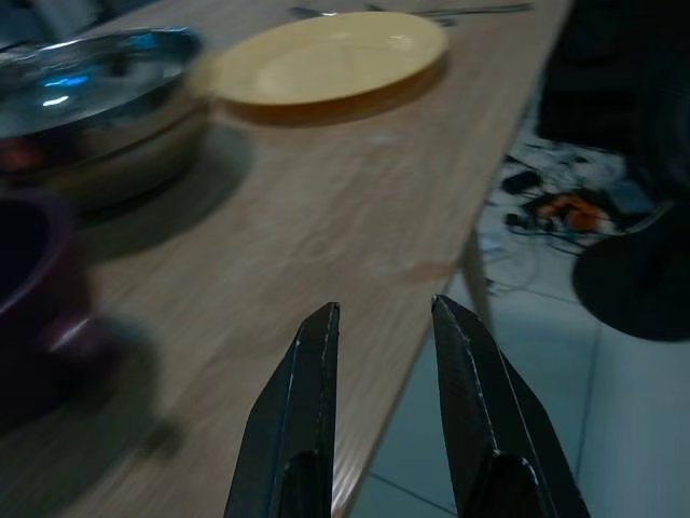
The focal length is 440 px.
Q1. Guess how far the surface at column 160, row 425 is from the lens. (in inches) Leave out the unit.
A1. 7.9

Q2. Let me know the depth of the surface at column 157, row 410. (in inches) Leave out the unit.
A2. 8.1

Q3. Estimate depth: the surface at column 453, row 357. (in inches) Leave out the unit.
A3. 3.4

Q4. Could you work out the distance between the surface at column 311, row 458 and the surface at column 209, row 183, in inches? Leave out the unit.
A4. 12.0

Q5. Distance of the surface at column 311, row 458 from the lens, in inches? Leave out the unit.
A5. 2.6

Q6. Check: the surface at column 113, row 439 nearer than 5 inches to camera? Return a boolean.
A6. False

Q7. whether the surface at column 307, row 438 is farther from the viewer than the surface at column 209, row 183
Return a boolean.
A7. False

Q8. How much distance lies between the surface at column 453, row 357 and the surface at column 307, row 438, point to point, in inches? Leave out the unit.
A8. 1.4

